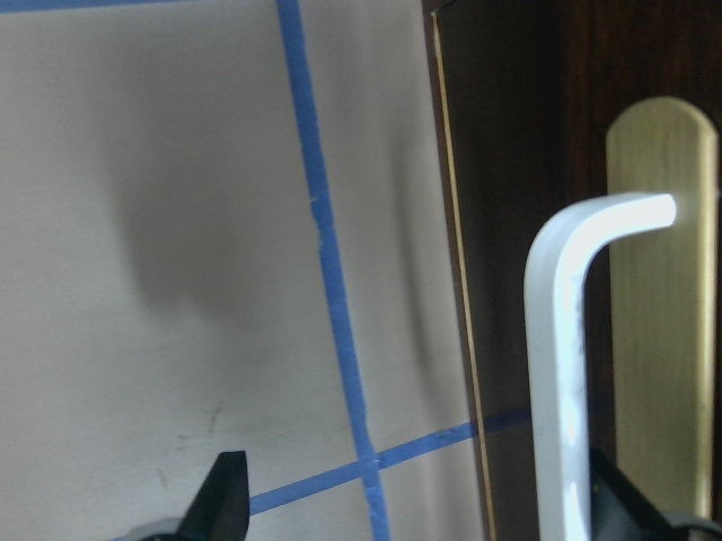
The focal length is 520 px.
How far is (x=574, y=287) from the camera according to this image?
12.7 centimetres

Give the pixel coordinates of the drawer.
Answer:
[508,225]

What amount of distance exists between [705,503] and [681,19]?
4.82 inches

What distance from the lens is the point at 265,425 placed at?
26.1 cm

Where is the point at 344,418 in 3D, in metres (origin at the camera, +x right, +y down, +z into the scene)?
(-0.010, 0.077, 0.274)

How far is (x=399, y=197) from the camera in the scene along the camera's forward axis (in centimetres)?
26.3

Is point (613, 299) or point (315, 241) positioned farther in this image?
point (315, 241)

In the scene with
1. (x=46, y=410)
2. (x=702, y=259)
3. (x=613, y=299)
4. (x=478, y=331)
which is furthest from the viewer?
(x=478, y=331)

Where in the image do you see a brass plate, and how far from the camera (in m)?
[662,283], 0.135 m

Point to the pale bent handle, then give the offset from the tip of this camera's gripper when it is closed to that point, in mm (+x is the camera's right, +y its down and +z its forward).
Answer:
(558, 373), offset (35, -33, -32)

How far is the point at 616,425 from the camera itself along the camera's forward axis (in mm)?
156

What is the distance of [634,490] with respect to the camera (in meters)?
0.12

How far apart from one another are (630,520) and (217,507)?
9.0cm

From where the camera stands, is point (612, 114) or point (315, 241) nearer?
point (612, 114)

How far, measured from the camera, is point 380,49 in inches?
9.73

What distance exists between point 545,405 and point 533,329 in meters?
0.02

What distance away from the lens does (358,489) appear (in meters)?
0.28

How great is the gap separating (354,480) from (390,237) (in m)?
0.13

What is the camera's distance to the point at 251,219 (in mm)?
242

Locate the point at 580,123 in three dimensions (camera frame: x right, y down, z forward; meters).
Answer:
(0.069, -0.047, 0.166)
